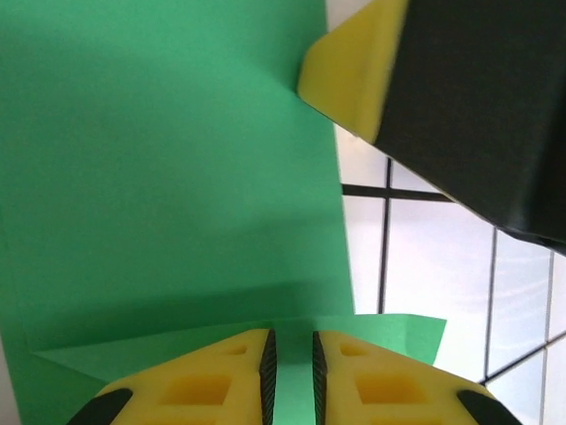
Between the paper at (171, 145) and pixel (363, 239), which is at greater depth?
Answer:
Pixel (363, 239)
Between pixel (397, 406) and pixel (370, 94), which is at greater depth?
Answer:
Pixel (370, 94)
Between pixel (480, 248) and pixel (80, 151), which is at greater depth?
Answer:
Pixel (480, 248)
